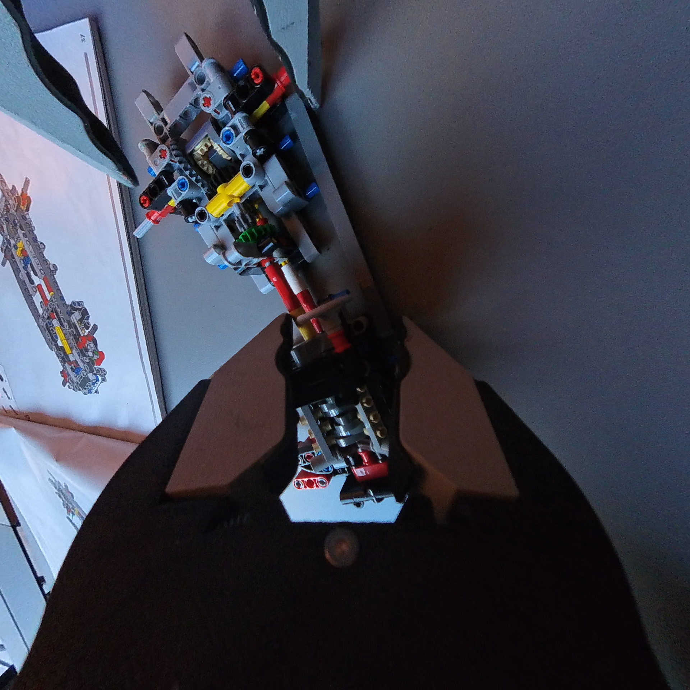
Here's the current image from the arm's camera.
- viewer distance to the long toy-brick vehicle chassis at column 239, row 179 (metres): 0.13
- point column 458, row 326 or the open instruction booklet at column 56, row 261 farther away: open instruction booklet at column 56, row 261
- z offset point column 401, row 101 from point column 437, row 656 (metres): 0.09
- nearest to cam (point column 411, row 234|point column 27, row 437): point column 411, row 234
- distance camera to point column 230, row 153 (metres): 0.13
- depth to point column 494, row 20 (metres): 0.11
